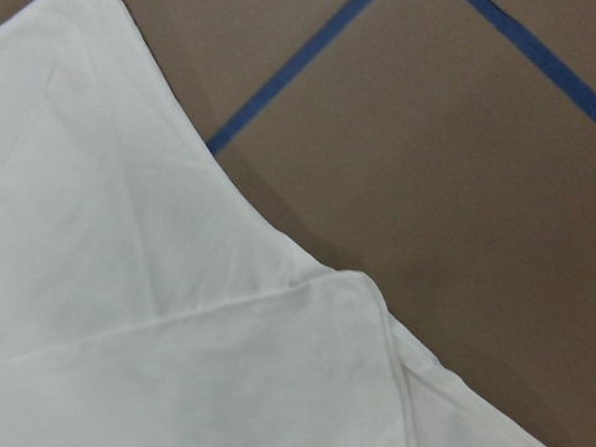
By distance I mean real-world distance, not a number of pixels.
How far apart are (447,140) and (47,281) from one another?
10.33 inches

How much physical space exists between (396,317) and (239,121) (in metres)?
0.14

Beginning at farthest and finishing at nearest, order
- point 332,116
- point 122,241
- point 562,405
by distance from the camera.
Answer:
point 122,241 > point 332,116 > point 562,405

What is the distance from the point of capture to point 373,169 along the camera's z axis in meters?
0.34

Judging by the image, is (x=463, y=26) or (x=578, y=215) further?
(x=463, y=26)

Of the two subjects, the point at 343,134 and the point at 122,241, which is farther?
the point at 122,241

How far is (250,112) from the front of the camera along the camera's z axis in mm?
358

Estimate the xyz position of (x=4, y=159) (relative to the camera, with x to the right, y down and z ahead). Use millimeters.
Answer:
(-202, -44, 407)

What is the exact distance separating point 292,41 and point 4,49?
0.21m

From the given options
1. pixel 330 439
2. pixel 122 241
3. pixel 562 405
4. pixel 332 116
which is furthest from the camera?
pixel 122 241

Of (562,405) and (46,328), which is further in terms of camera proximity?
(46,328)

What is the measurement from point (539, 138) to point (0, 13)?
1.199 feet

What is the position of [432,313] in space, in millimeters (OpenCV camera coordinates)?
(70, 47, 319)

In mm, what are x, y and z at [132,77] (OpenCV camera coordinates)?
(-105, -93, 382)

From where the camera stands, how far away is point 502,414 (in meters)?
0.30

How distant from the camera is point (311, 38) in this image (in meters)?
0.35

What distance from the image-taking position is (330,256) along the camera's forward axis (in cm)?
33.7

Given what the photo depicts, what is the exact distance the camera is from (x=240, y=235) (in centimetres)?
34.9

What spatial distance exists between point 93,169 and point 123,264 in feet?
0.21

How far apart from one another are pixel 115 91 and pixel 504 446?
0.996 ft

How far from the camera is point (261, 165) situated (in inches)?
13.93

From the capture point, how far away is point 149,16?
38.6 cm

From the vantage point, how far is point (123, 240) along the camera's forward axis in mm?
373
